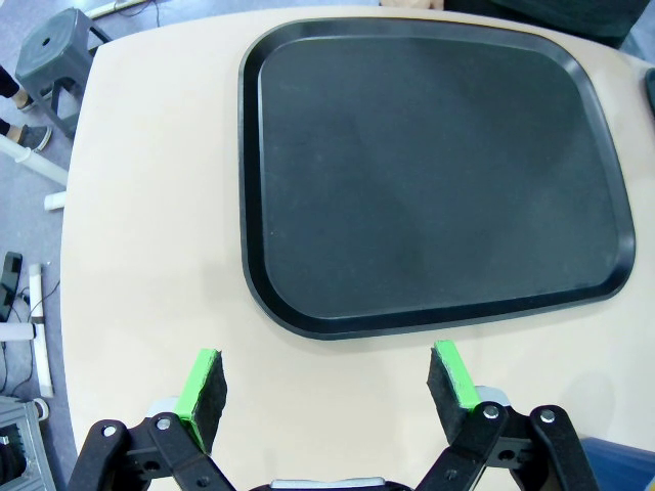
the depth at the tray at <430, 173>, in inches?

10.7

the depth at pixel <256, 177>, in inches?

10.4

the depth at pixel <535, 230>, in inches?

10.5

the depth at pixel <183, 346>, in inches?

10.0

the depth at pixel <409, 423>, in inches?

9.7

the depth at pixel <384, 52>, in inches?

11.3

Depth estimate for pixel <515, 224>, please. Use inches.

10.5

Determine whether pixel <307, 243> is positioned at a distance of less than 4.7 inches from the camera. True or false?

False

